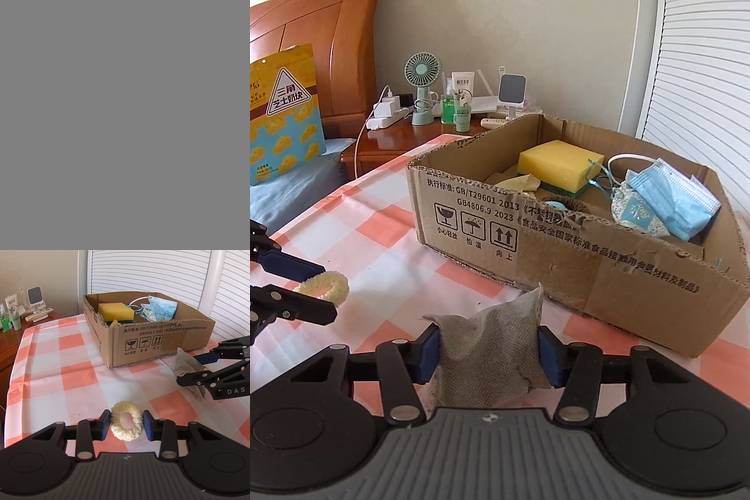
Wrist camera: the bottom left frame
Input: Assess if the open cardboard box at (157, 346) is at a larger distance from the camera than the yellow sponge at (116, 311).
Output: no
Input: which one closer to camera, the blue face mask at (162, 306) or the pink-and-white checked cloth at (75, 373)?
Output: pink-and-white checked cloth
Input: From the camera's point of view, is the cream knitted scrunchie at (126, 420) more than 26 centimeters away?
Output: no
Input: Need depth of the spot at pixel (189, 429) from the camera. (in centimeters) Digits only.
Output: 8.2
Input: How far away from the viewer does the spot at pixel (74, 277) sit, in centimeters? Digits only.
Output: 74.5
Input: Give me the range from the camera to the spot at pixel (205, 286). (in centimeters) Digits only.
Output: 37.0
